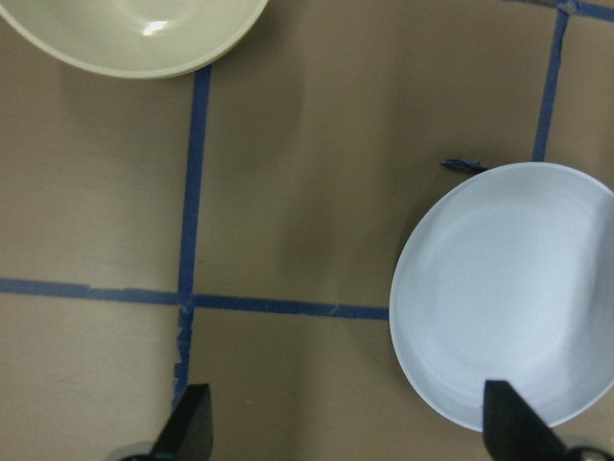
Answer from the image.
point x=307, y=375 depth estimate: 32.6 cm
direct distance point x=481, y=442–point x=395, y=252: 17.2 cm
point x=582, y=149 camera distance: 33.4 cm
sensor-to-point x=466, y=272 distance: 33.1 cm
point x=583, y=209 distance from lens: 32.7 cm
